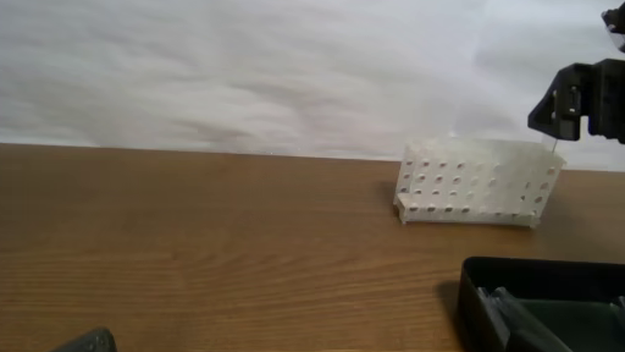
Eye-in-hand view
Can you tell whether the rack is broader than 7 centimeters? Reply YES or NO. YES
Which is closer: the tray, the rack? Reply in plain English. The tray is the nearer one.
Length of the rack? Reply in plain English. Somewhere around 18.7 centimeters.
